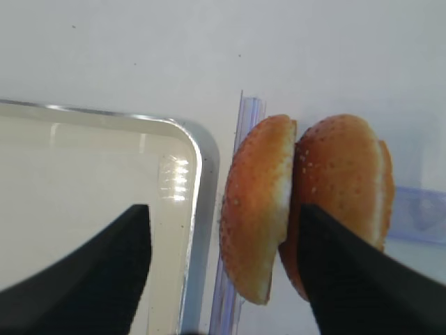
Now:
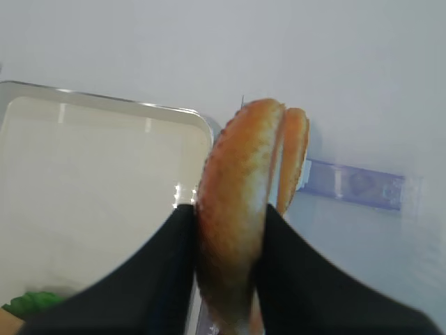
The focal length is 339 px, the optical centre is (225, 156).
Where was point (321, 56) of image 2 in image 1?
[360, 18]
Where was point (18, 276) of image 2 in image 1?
out of view
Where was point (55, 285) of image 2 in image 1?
out of view
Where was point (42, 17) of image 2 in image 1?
out of view
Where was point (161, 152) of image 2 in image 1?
[127, 178]
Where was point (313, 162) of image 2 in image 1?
hidden
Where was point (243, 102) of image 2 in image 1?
[243, 97]
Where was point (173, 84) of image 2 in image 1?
[138, 75]
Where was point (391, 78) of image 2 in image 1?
out of view
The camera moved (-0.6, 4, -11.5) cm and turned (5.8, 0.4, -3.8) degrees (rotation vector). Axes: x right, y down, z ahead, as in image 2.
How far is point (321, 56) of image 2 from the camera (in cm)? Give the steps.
In image 1: (360, 18)
Lens distortion: small
Without the rotation = (360, 18) rotated by (-5.8, -0.4, 3.8) degrees = (360, 66)
Parallax in x = 360 - 321 = 39 px
Pixels from centre = 360 - 225 = 135 px
Depth = (focal length · move right - pixels from centre · move ahead) / parallax = (339 · (-0.6) - 135 · (-11.5)) / 39 = (-203.4 - (-1552.5)) / 39 = 1349.1 / 39 = 34.6 cm
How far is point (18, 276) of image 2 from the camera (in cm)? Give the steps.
In image 1: out of view, so can't triangulate
Estimated depth ≈ 35.6 cm
